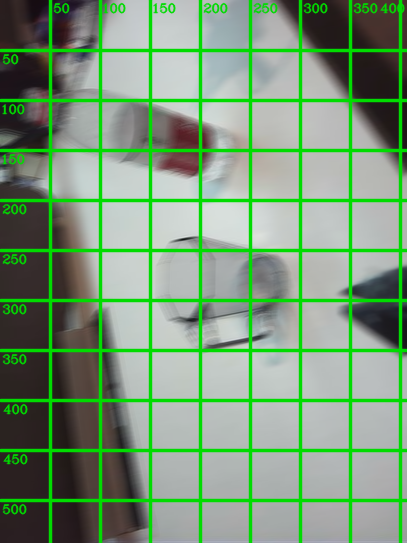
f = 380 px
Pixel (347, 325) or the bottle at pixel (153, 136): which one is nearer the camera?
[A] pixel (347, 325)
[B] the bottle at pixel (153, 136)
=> A
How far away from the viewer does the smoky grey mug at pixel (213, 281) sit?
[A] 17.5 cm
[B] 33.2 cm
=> B
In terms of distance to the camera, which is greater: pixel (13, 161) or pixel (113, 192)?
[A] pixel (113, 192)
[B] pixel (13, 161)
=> B
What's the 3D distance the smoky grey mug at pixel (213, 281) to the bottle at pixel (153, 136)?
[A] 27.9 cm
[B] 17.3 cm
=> B
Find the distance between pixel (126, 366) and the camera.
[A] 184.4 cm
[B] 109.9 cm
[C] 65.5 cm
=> C
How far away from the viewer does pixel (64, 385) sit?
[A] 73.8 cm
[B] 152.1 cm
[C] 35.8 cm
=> A
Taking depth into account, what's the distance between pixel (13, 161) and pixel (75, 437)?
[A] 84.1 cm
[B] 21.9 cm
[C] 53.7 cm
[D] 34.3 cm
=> A
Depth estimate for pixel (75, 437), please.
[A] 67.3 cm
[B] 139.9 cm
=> A
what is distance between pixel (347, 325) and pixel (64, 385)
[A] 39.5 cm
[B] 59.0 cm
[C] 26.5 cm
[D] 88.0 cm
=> B
